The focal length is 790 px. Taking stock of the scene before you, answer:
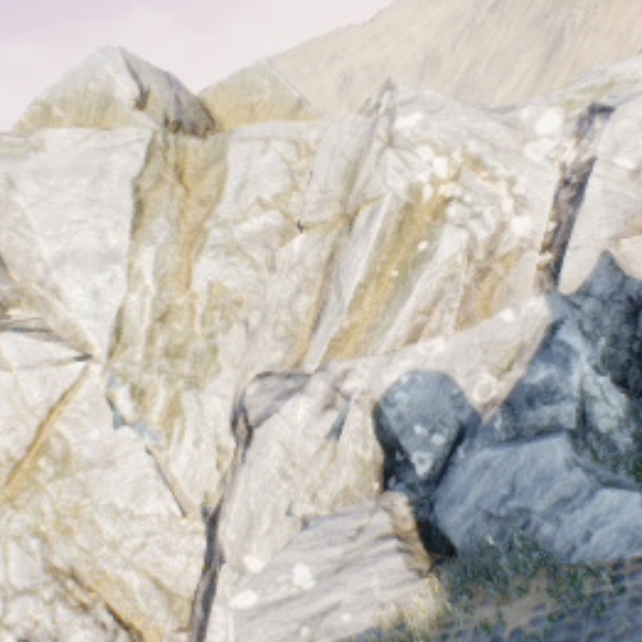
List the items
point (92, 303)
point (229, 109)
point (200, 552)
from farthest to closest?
point (229, 109) → point (92, 303) → point (200, 552)

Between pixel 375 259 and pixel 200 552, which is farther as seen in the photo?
pixel 200 552

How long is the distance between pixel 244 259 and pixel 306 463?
277 inches

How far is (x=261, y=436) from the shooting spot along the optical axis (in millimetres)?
17069

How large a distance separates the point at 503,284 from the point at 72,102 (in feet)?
49.9

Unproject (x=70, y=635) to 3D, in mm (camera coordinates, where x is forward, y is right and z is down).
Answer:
(18360, -5461, 6739)

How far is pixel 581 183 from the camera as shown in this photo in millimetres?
16986

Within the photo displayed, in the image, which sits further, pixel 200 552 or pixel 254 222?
pixel 254 222

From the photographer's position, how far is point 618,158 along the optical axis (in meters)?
16.7

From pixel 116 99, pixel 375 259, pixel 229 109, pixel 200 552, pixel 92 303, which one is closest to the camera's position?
pixel 375 259

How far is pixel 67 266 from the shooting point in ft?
67.5

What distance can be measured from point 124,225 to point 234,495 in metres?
8.37

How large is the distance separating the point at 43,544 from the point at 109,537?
5.00ft

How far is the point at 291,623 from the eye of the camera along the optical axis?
11559 mm

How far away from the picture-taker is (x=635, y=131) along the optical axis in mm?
16889

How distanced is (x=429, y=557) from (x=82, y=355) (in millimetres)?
10712

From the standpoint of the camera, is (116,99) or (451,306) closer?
(451,306)

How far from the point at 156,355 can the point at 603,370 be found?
11.0 meters

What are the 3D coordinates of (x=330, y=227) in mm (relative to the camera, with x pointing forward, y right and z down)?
(19537, 267, -2437)

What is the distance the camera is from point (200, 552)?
61.2 ft

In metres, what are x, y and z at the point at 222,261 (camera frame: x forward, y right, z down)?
(21.21, -2.62, -1.71)

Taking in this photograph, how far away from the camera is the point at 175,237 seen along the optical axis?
71.5ft

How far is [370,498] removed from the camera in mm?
14018
